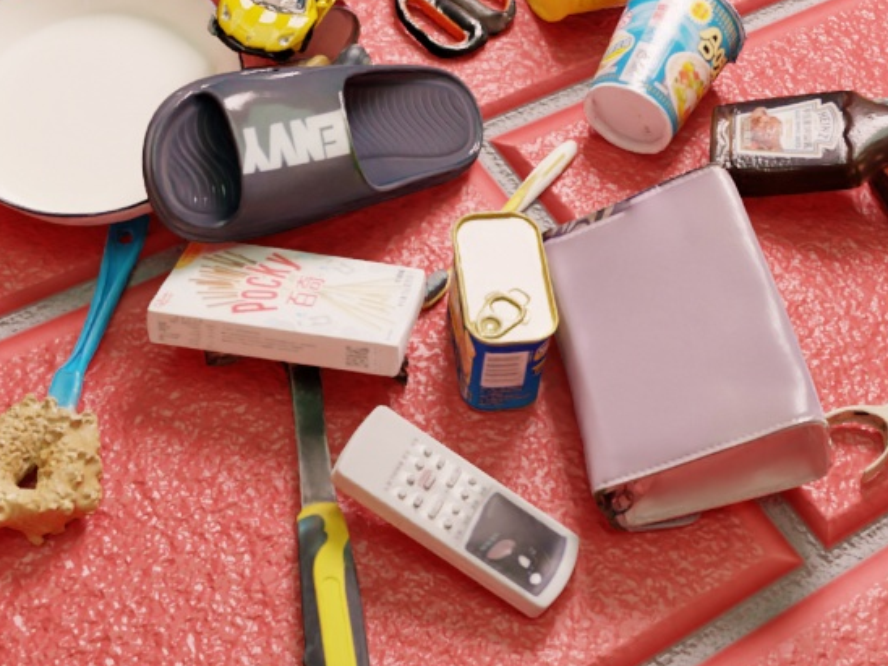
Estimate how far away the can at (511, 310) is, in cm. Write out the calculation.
Edges: (492, 212), (514, 408)
Real span across the view ≈ 12.5 cm
Span in pixels = √((514 - 492)² + (408 - 212)²) = 197 px
Focal length ≈ 1490 px
Depth = focal length × real span / span in pixels = 1490 × 12.5 / 197 = 94.5 cm
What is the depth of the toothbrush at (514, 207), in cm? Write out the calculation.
Edges: (575, 143), (423, 297)
Real span across the view ≈ 15.1 cm
Span in pixels = √((575 - 423)² + (297 - 143)²) = 216 px
Depth = focal length × real span / span in pixels = 1490 × 15.1 / 216 = 104.2 cm
